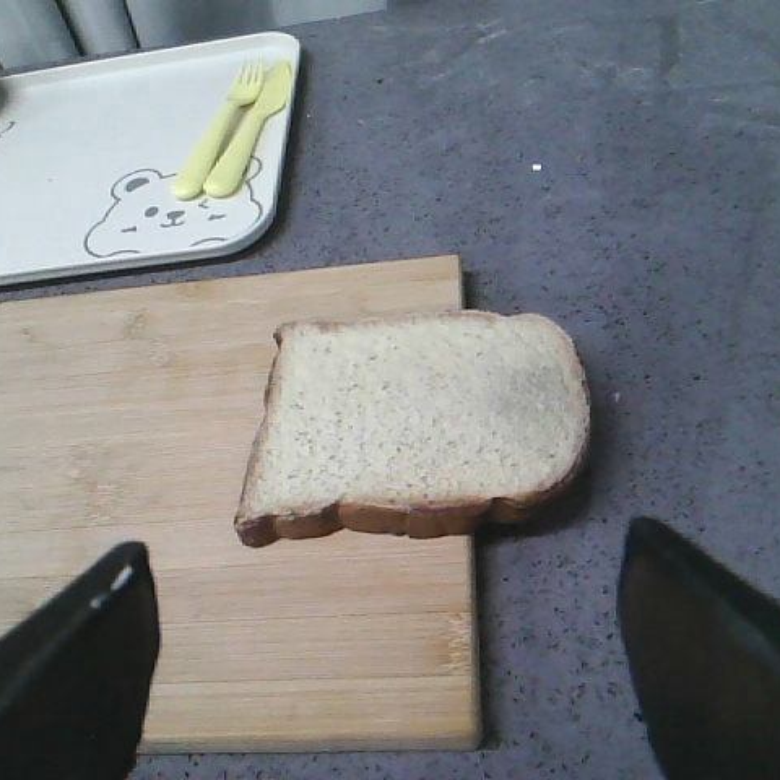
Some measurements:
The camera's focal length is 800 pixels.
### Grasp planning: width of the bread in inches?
5.3 inches

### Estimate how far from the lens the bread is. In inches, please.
12.7 inches

